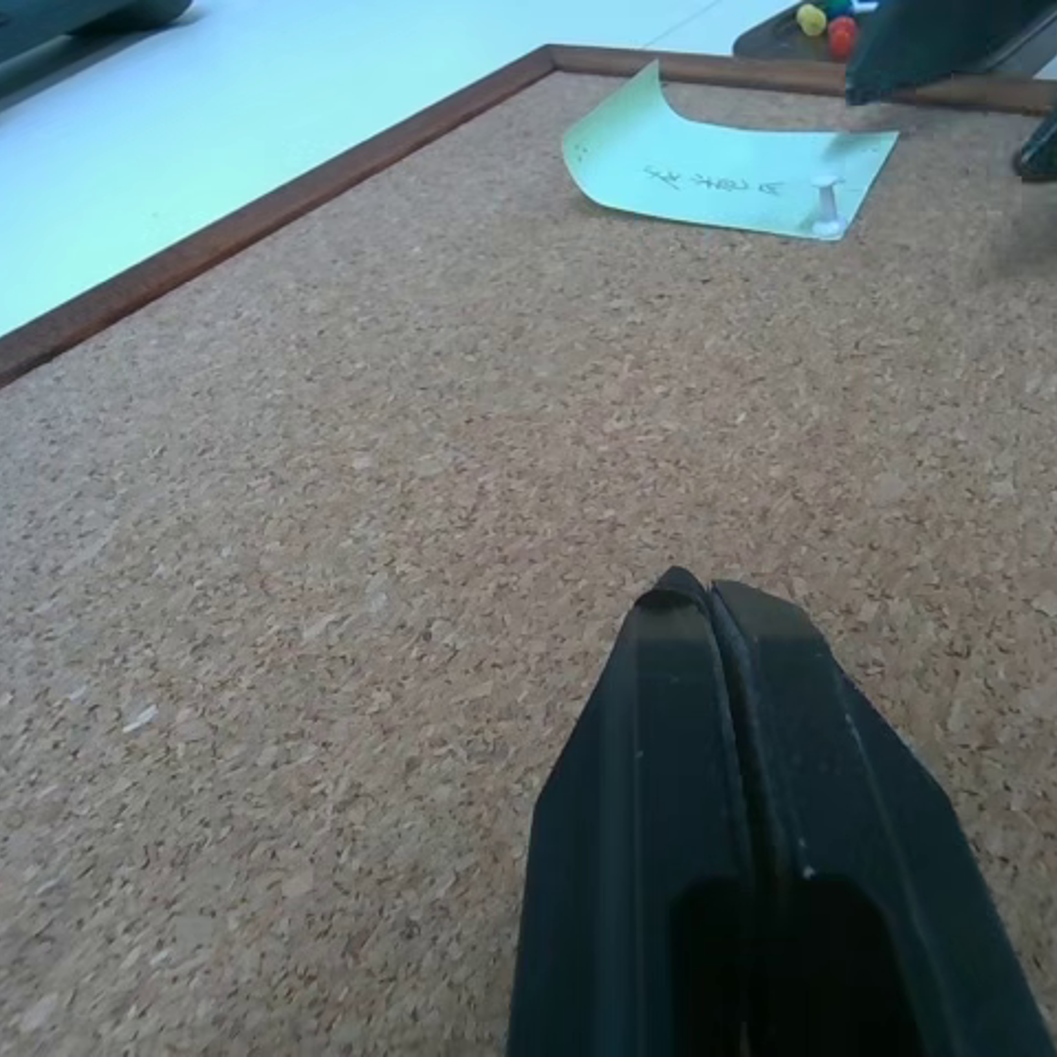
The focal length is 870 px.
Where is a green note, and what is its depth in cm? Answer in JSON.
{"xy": [641, 159], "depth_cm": 21.9}
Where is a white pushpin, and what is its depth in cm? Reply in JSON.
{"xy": [826, 225], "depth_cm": 18.8}
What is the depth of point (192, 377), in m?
0.178
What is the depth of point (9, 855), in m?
0.104
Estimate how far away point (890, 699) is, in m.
0.104
